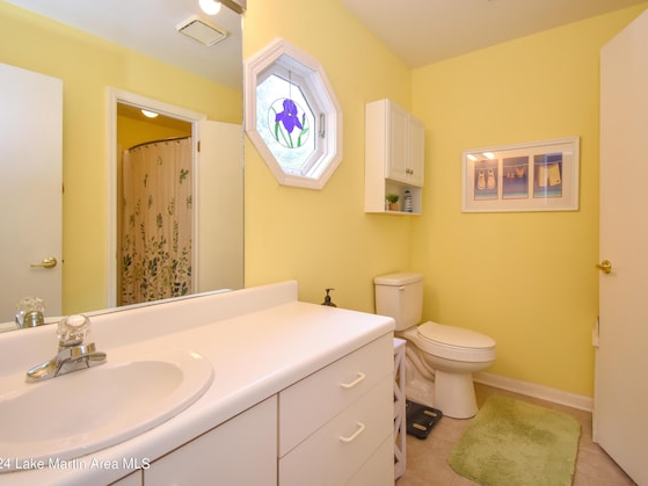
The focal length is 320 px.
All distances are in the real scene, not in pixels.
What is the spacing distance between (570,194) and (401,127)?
119 centimetres

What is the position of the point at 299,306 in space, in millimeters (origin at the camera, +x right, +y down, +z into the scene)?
(-104, 281, 1437)

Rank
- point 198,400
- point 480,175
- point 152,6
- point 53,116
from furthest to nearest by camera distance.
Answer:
point 480,175 → point 152,6 → point 53,116 → point 198,400

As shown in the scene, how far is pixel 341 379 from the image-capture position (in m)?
0.94

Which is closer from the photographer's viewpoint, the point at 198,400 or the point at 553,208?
the point at 198,400

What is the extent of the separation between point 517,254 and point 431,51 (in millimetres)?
1623

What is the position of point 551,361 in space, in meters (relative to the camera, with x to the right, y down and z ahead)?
(1.55, 0.81, 2.14)

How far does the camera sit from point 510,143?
225 centimetres

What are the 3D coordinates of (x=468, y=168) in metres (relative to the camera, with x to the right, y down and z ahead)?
(1.11, -0.57, 2.42)

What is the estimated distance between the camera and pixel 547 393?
2139 mm

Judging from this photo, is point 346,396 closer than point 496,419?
Yes

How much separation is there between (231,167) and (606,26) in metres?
2.43

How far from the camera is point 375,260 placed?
2.24 meters

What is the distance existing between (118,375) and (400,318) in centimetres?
164

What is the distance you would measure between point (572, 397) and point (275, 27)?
279 cm

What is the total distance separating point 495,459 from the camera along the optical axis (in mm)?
1584

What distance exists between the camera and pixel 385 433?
1.17m

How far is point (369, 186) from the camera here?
6.81ft

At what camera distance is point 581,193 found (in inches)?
79.5

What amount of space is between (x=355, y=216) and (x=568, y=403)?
1.87 metres

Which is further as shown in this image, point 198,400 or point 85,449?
point 198,400

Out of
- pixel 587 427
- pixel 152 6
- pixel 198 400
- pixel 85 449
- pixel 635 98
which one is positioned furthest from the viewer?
pixel 587 427

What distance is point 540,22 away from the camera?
2016mm
